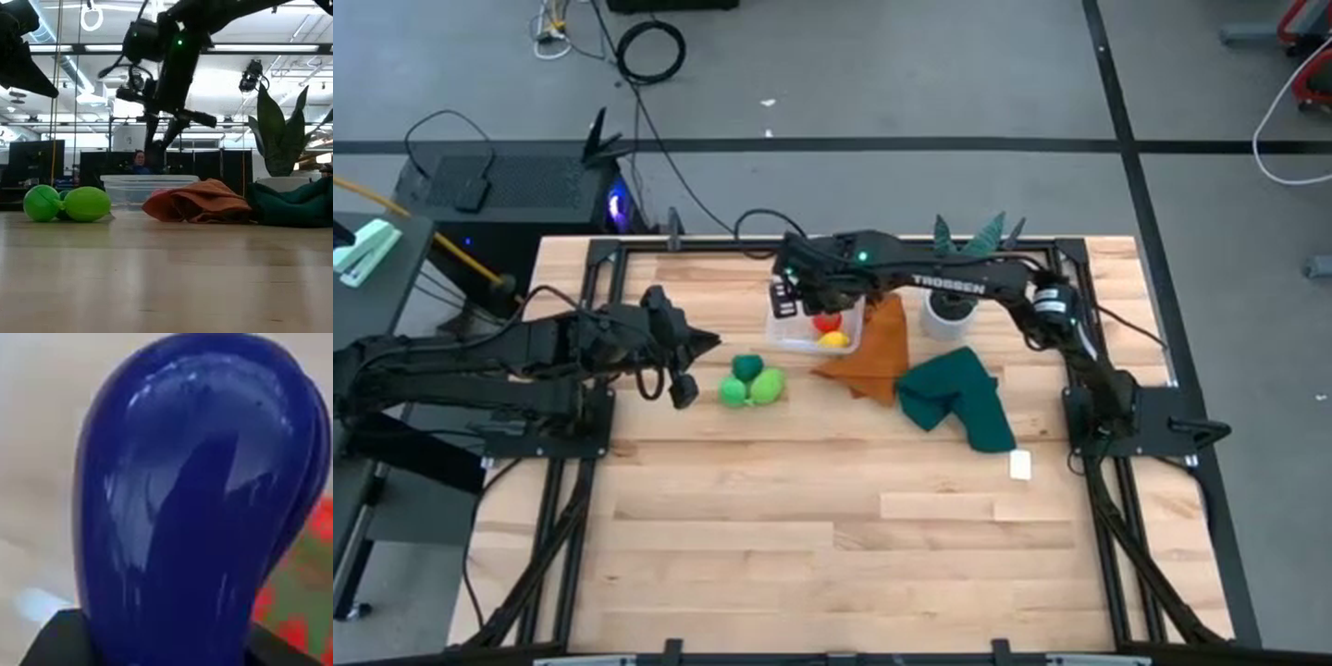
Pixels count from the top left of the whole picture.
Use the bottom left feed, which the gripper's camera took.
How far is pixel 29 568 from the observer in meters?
0.234

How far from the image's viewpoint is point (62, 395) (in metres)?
0.238

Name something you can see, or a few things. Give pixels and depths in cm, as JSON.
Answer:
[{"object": "purple eggplant", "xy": [196, 552], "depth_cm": 9.0}]

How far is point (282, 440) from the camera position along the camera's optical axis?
0.093 metres

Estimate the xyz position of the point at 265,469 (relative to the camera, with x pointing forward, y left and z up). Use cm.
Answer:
(9.2, -1.3, 0.4)

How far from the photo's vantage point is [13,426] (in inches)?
9.42

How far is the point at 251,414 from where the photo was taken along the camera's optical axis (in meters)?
0.092

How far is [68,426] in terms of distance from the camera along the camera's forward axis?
0.777 ft

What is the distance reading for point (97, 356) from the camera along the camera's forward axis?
0.237m

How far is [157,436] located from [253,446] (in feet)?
0.043

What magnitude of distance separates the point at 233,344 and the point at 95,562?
36 mm

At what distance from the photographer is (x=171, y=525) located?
9.0 cm

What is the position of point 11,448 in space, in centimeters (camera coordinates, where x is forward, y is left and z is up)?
(23.9, 5.6, 1.8)
